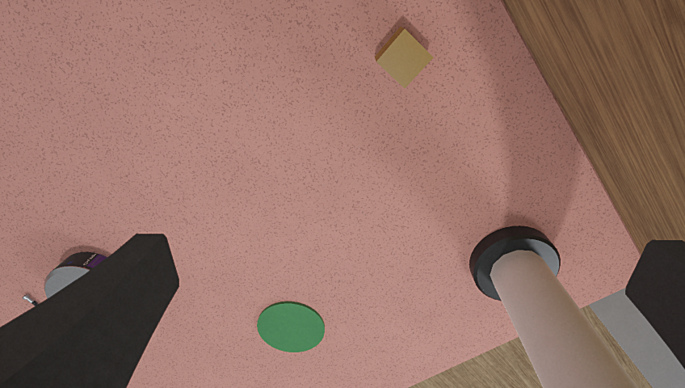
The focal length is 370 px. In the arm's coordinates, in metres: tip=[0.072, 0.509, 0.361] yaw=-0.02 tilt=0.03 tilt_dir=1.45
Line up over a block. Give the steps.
Block: at (403, 57)
Spot straight below the gripper: (367, 72)
Gap right in the image ≈ 0.027 m
Gap up in the image ≈ 0.016 m
Image right, in the arm's axes = (cos(yaw), sin(yaw)) = (cos(-0.02), sin(-0.02)) = (1.000, -0.020)
Image up, in the arm's axes = (-sin(yaw), cos(yaw)) = (0.020, 1.000)
Move = gap right × image right + gap up × image up = 0.027 × (1.000, -0.020) + 0.016 × (0.020, 1.000) = (0.027, 0.015) m
New position = tip + move = (0.072, 0.509) + (0.027, 0.015) = (0.099, 0.524) m
Length of the move = √(0.027² + 0.015²) = 0.031 m
Lined up already (within 0.02 m)? 0.031 ≥ 0.02, so no
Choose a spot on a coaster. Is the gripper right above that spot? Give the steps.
Coaster: at (291, 326)
Spot straight below the gripper: (367, 72)
Gap right in the image ≈ -0.090 m
Gap up in the image ≈ -0.306 m
Image right, in the arm's axes = (cos(yaw), sin(yaw)) = (cos(-0.02), sin(-0.02)) = (1.000, -0.020)
Image up, in the arm's axes = (-sin(yaw), cos(yaw)) = (0.020, 1.000)
Move = gap right × image right + gap up × image up = -0.090 × (1.000, -0.020) + (-0.306) × (0.020, 1.000) = (-0.096, -0.304) m
New position = tip + move = (0.072, 0.509) + (-0.096, -0.304) = (-0.024, 0.205) m
Length of the move = √((-0.096)² + (-0.304)²) = 0.319 m
Lined up (within 0.02 m)? 0.319 ≥ 0.02, so no
